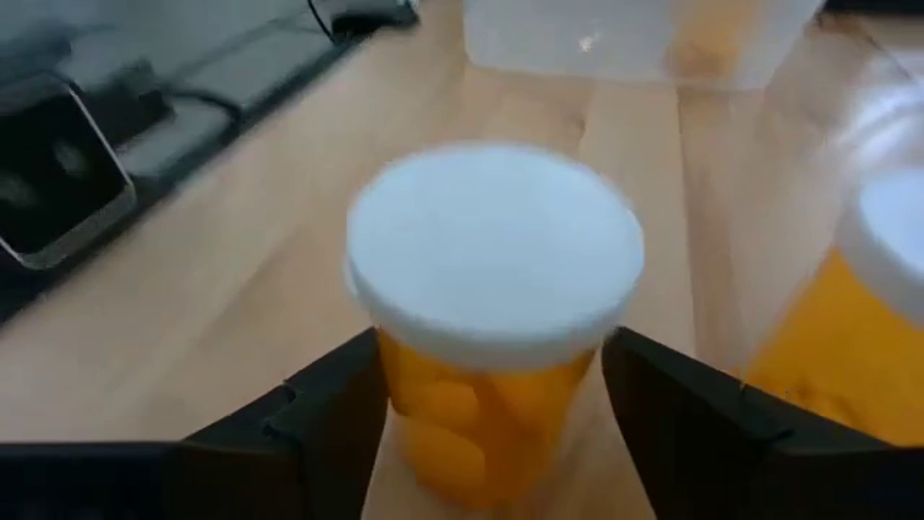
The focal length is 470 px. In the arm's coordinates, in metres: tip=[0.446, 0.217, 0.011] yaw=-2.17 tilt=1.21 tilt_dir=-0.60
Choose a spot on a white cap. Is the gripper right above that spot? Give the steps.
White cap: at (495, 250)
Going straight down, the gripper lands at: (505, 343)
Gap right in the picture ≈ -0.005 m
Gap up in the picture ≈ -0.016 m (measured parallel to the ground, though from here the point appears above the landing spot)
Picture right, in the arm's axes = (cos(yaw), sin(yaw)) = (cos(-2.17), sin(-2.17)) = (-0.564, -0.826)
Picture up, in the arm's axes = (-sin(yaw), cos(yaw)) = (0.826, -0.564)
Move = gap right × picture right + gap up × picture up = -0.005 × (-0.564, -0.826) + (-0.016) × (0.826, -0.564) = (-0.010, 0.013) m
New position = tip + move = (0.446, 0.217) + (-0.010, 0.013) = (0.436, 0.230) m
Length of the move = √((-0.010)² + 0.013²) = 0.016 m
Lined up (within 0.02 m)? 0.016 < 0.02, so yes
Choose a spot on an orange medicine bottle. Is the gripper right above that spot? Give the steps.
Orange medicine bottle: at (839, 363)
Going straight down, the gripper lands at: (505, 343)
Gap right in the picture ≈ 0.056 m
Gap up in the picture ≈ -0.020 m
Picture right, in the arm's axes = (cos(yaw), sin(yaw)) = (cos(-2.17), sin(-2.17)) = (-0.564, -0.826)
Picture up, in the arm's axes = (-sin(yaw), cos(yaw)) = (0.826, -0.564)
Move = gap right × picture right + gap up × picture up = 0.056 × (-0.564, -0.826) + (-0.020) × (0.826, -0.564) = (-0.048, -0.035) m
New position = tip + move = (0.446, 0.217) + (-0.048, -0.035) = (0.398, 0.182) m
Length of the move = √((-0.048)² + (-0.035)²) = 0.059 m
Lined up (within 0.02 m)? 0.059 ≥ 0.02, so no
